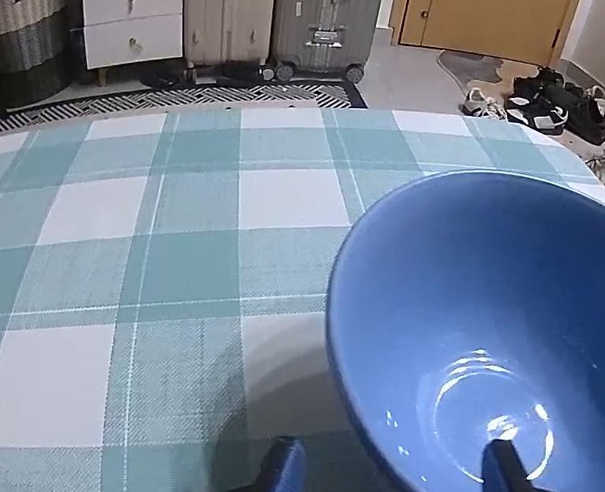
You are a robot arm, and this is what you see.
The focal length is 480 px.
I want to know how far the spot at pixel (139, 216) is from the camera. 385mm.
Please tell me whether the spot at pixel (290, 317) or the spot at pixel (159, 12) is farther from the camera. The spot at pixel (159, 12).
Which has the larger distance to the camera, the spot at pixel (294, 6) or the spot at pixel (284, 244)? The spot at pixel (294, 6).
